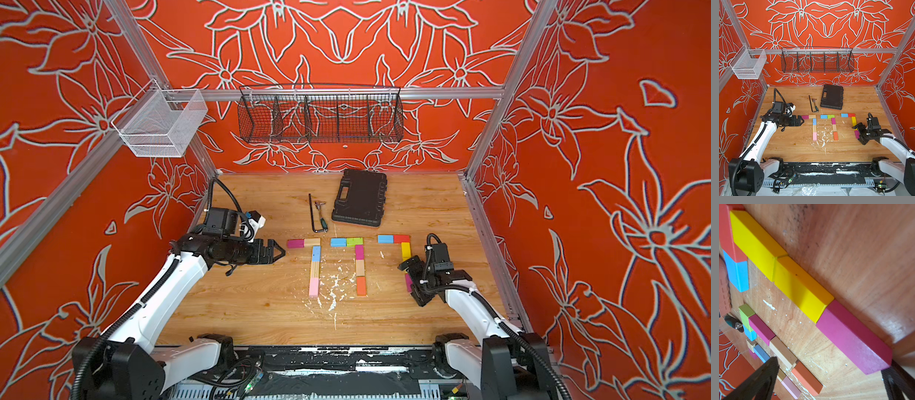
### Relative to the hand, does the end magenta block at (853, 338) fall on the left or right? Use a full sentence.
Horizontally, the end magenta block at (853, 338) is offset from the gripper to the right.

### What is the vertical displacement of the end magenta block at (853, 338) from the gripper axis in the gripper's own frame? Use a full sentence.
The tool-frame vertical offset from the gripper line to the end magenta block at (853, 338) comes out to 24 millimetres up.

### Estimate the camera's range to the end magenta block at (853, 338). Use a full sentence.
The camera sees the end magenta block at (853, 338) at a depth of 86 millimetres.

